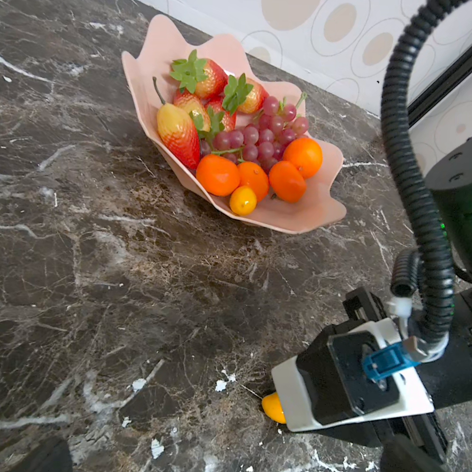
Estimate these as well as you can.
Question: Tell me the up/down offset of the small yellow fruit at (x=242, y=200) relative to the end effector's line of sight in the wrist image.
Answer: Up 0.4 inches.

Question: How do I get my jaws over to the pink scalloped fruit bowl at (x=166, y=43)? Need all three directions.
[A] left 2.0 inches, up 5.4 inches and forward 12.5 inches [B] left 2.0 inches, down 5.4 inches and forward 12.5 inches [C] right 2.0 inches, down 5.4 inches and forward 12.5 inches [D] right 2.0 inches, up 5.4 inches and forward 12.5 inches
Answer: A

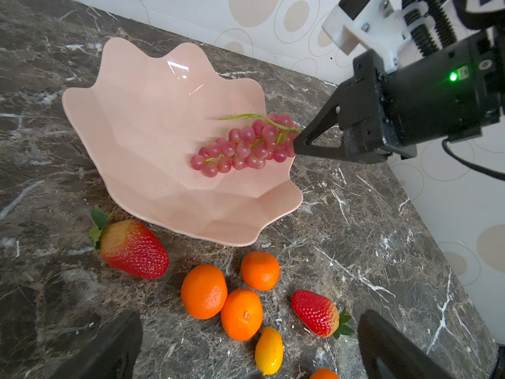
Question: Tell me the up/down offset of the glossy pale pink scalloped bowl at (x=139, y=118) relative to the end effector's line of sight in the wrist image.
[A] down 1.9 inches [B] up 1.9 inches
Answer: B

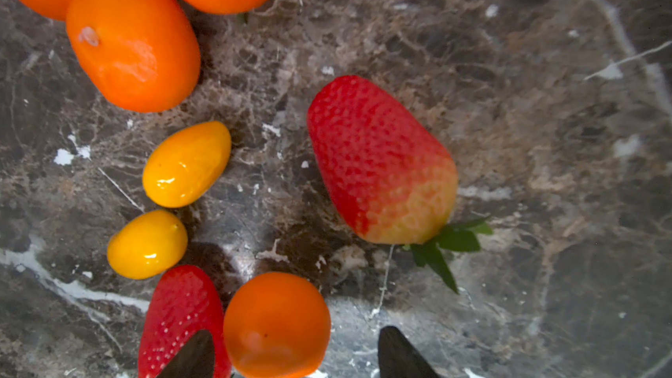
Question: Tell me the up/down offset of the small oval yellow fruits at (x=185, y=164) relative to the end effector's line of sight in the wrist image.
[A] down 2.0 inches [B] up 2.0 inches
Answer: B

